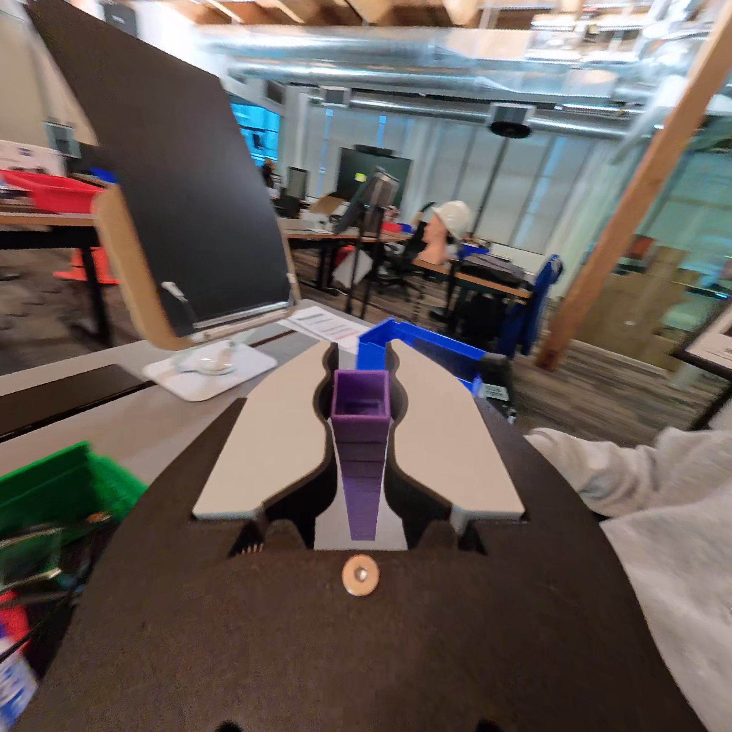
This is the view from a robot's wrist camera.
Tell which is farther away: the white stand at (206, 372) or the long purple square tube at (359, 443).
white stand
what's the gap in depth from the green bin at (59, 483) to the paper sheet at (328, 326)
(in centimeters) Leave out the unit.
67.4
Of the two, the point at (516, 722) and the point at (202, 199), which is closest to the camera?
point at (516, 722)
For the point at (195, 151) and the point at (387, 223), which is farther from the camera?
point at (387, 223)
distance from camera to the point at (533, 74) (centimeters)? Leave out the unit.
400.6
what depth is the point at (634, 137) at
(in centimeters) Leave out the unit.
394.4
